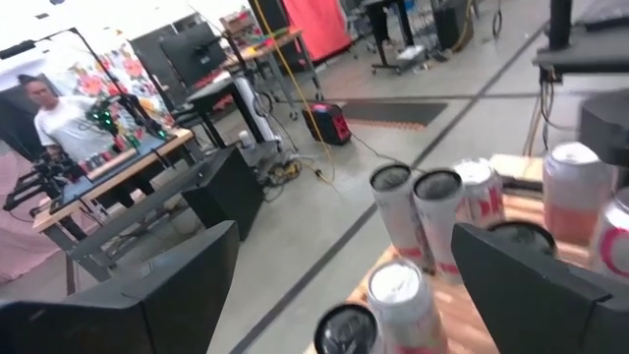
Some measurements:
Is the straight-line separation between the white can at (437, 187) and the gripper's fingertips more than 13 centimetres? Reply YES or NO.
=> YES.
In the camera image, which side of the gripper is the red cola can at (479, 176) on: left or right?
=> Right.
Does a 10 centimetres forward stroke of the gripper carry the fingertips past the red cola can at (479, 176)? Reply YES or NO.
=> NO.
